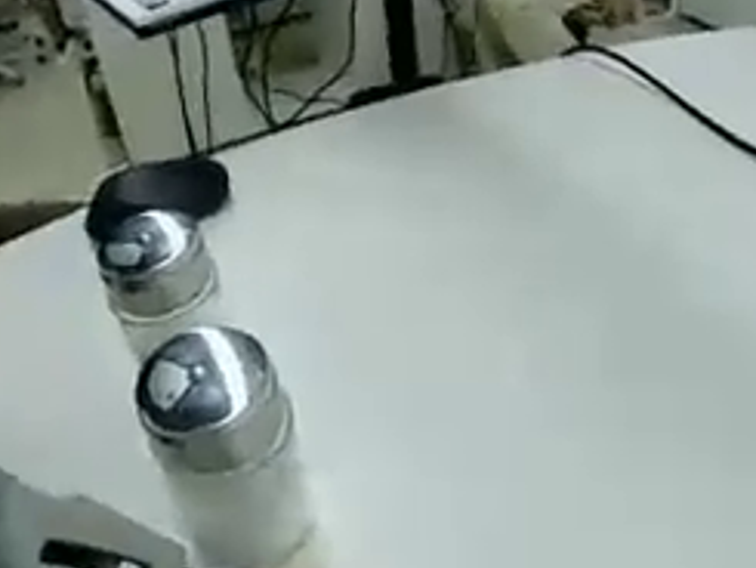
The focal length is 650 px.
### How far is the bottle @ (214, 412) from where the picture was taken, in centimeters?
18.8 cm

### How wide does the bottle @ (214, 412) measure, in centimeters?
4.3 cm

